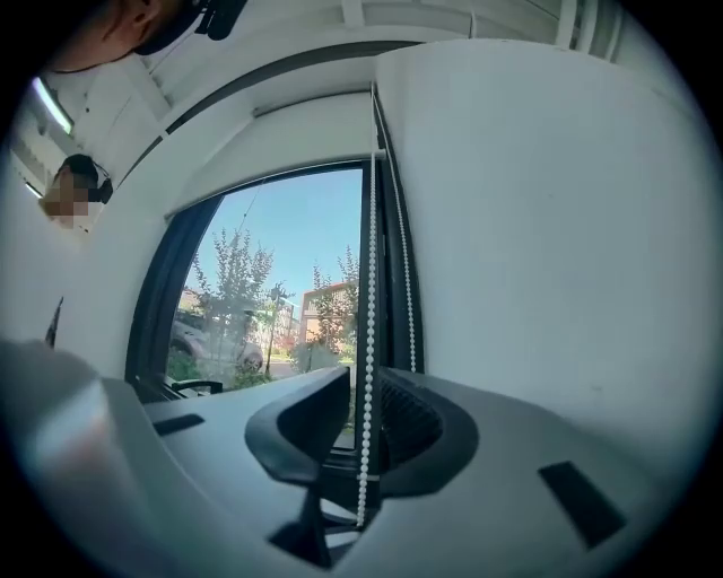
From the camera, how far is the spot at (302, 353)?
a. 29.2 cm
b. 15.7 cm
a
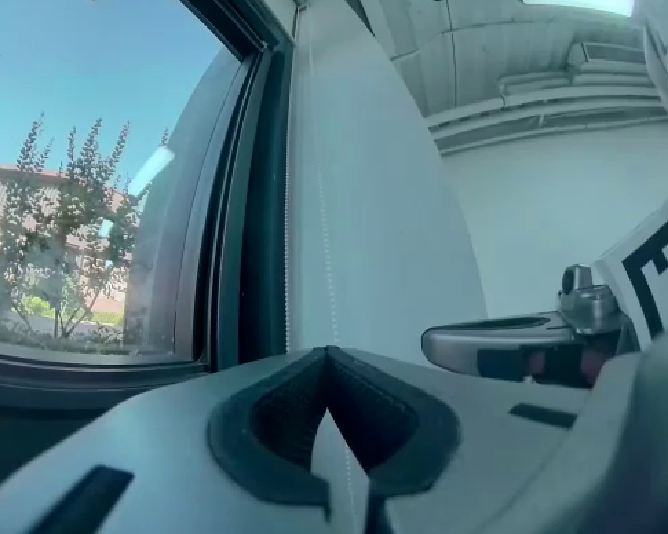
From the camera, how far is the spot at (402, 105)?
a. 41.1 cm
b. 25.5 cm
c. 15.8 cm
b
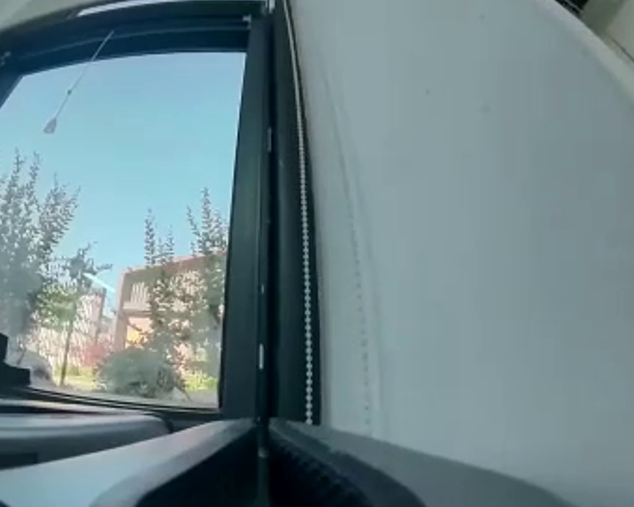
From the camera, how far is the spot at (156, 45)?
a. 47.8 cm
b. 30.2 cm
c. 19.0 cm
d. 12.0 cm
a
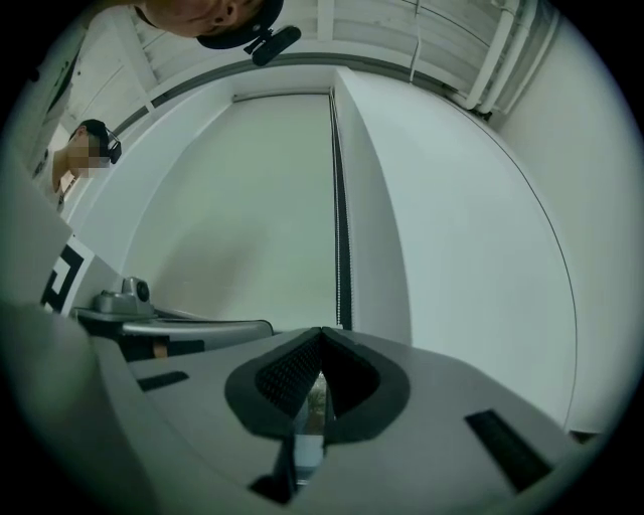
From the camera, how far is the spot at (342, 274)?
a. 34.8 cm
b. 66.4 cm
a
